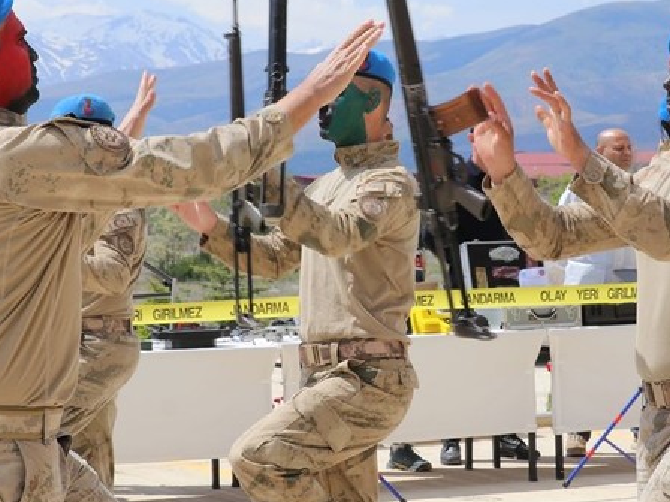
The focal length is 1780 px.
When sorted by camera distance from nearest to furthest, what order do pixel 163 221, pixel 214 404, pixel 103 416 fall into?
pixel 103 416 < pixel 214 404 < pixel 163 221

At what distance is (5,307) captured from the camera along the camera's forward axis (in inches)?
182

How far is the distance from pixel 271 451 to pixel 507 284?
763 cm

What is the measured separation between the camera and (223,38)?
22.9ft

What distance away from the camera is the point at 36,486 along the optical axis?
4.68 m

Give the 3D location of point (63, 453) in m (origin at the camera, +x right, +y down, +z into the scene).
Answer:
(-0.76, 0.57, 4.99)

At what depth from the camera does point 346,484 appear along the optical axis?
6791mm

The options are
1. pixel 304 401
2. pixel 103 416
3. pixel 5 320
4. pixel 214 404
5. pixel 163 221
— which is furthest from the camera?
pixel 163 221

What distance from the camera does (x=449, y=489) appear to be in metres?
11.8

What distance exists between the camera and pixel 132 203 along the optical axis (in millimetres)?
4517

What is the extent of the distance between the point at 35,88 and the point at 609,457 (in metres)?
8.63

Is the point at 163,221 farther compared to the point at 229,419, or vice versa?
the point at 163,221

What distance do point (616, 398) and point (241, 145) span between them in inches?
316

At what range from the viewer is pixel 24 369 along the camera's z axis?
4.65 metres

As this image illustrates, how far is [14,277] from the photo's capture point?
4607mm

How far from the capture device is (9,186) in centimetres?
450

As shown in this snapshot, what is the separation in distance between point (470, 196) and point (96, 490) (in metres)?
1.54

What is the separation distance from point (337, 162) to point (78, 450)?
180cm

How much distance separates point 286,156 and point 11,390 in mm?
950

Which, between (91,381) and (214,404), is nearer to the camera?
(91,381)

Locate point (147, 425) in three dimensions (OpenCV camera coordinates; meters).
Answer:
(-1.17, 1.09, 11.15)

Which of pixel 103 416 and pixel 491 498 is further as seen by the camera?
pixel 491 498

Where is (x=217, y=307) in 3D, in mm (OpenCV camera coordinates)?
(-868, 415, 13194)
